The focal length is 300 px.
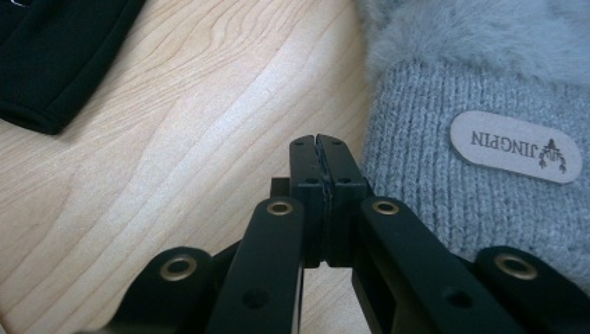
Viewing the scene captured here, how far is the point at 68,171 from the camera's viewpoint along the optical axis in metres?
0.136

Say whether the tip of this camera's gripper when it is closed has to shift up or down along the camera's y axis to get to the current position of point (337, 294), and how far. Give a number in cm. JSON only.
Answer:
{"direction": "down", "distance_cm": 4.9}

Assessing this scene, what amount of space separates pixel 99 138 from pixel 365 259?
13.4cm

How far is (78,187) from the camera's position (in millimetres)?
134

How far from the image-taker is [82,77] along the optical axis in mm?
143

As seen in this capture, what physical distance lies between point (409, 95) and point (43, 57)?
0.164m

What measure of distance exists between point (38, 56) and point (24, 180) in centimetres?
5.8

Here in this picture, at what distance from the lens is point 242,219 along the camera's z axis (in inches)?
5.41

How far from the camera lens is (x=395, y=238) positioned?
2.49 inches

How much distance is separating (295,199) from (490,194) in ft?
0.198

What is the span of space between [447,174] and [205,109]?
114 millimetres

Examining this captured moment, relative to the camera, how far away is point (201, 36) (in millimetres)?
164

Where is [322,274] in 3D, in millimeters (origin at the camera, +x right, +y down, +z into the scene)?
(13, 48, 133)

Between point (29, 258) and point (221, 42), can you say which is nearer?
point (29, 258)

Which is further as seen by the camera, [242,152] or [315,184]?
[242,152]

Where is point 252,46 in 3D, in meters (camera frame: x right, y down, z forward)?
(-0.023, -0.066, 0.166)

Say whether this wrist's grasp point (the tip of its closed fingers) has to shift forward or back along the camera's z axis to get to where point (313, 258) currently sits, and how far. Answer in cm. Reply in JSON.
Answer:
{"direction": "back", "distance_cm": 2.6}

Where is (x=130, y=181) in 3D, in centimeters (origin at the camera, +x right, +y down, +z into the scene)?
(-7.5, 0.7, 13.7)

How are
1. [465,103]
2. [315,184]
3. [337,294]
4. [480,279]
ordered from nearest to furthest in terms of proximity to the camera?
[480,279], [315,184], [465,103], [337,294]

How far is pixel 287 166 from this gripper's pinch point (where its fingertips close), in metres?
0.038

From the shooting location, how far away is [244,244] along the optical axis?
0.063m

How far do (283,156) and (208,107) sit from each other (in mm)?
46

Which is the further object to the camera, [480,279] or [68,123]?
[68,123]

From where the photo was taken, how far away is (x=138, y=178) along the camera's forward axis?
0.138 meters

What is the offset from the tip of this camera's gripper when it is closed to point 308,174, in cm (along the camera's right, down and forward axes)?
(-0.6, -0.4, -2.3)

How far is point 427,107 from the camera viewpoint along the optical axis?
10.4 cm

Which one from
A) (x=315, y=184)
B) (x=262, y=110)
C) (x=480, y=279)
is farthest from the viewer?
(x=262, y=110)
